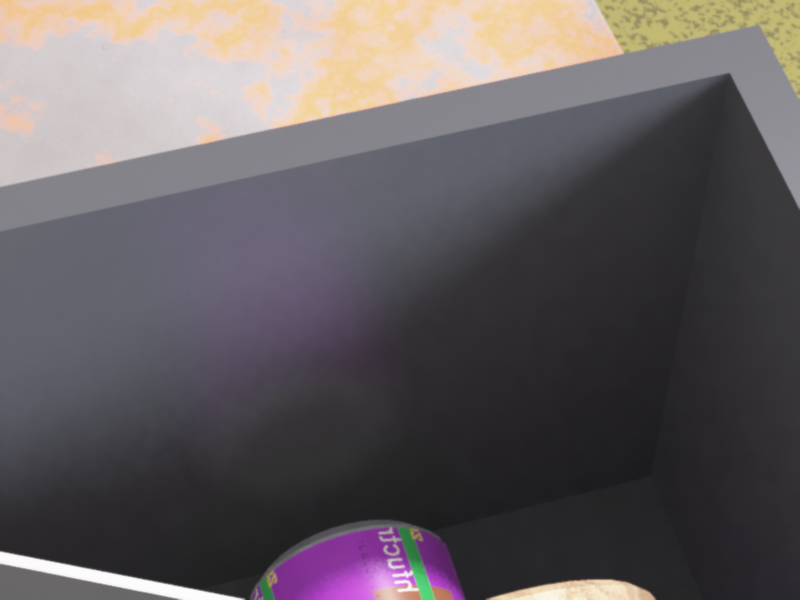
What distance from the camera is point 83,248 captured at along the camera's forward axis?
18.30 inches

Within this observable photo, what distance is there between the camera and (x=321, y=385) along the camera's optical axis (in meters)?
0.53

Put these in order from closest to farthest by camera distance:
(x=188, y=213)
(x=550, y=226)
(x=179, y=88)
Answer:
1. (x=188, y=213)
2. (x=550, y=226)
3. (x=179, y=88)

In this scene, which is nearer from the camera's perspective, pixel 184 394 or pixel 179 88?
pixel 184 394

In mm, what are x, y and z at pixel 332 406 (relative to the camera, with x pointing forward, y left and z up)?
(541, 17, -26)

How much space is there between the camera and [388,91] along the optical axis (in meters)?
0.70

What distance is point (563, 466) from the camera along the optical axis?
59.7 centimetres

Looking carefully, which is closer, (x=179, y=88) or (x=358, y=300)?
(x=358, y=300)

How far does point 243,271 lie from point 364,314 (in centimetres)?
3.9

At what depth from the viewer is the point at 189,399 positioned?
520 millimetres

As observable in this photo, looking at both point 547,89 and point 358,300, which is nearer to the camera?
point 547,89

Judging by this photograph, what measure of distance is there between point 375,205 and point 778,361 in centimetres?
9.7

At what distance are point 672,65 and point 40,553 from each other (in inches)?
7.99

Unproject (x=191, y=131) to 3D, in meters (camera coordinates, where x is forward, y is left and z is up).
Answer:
(0.693, 0.066, 0.053)

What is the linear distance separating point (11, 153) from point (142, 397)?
195mm

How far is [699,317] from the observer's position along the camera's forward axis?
541 millimetres

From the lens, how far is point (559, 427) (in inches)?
22.84

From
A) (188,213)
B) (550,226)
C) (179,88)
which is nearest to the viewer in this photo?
(188,213)

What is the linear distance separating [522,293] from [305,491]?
3.37 inches

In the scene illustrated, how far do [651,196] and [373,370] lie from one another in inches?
3.16

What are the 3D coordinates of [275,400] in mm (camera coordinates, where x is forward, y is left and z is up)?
(531, 30, -24)

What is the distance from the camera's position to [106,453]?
1.733 ft

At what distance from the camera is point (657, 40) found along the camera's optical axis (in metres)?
1.80
